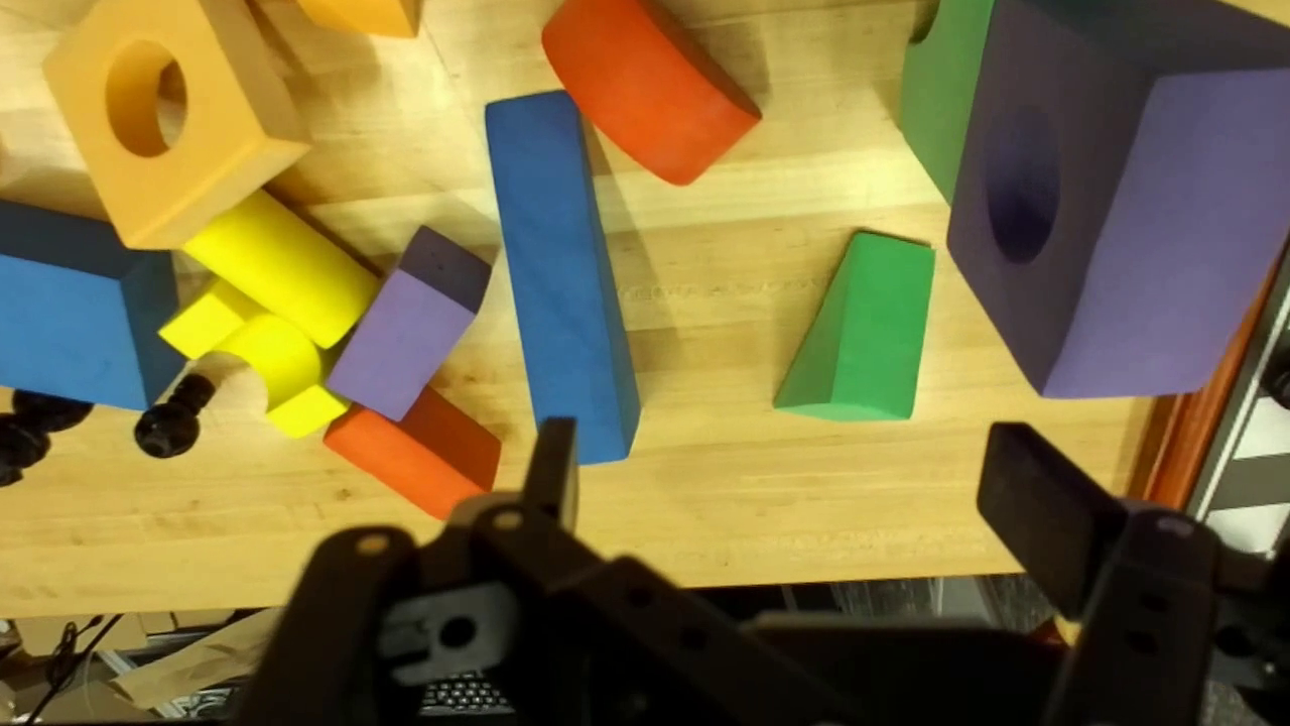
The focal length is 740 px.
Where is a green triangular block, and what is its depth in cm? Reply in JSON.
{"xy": [882, 329], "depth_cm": 30.6}
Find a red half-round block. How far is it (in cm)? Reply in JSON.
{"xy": [646, 87], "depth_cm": 24.0}
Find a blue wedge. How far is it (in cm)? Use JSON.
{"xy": [560, 271], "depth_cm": 29.1}
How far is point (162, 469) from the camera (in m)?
0.42
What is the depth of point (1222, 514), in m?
0.39
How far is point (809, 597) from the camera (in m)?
1.85
